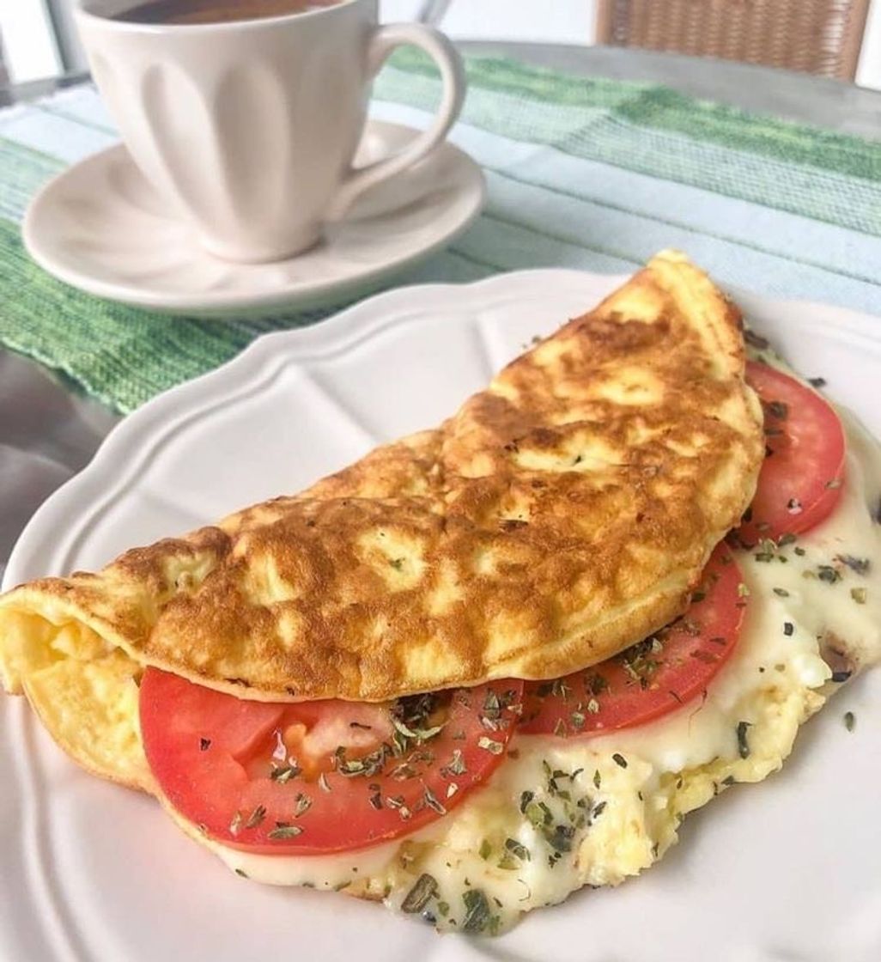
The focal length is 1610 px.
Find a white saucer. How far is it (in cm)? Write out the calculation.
Pixel: (185, 278)
Edges: (27, 247), (477, 213)
Size in the image = sqrt((477 - 27)^2 + (247 - 213)^2) = 451 px
Real size ≈ 13.8 cm
Depth = focal length * real size / size in the image = 1610 * 13.8 / 451 = 49.3 cm
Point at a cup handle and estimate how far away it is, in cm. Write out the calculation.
Pixel: (440, 121)
Edges: (337, 219), (438, 31)
Size in the image = sqrt((438 - 337)^2 + (219 - 31)^2) = 213 px
Real size ≈ 6.4 cm
Depth = focal length * real size / size in the image = 1610 * 6.4 / 213 = 48.4 cm
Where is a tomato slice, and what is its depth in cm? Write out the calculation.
Pixel: (319, 761)
Edges: (152, 767), (504, 755)
Size in the image = sqrt((504 - 152)^2 + (767 - 755)^2) = 352 px
Real size ≈ 7.2 cm
Depth = focal length * real size / size in the image = 1610 * 7.2 / 352 = 32.9 cm
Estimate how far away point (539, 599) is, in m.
0.34
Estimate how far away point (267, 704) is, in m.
0.33
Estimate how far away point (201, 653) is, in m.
0.33
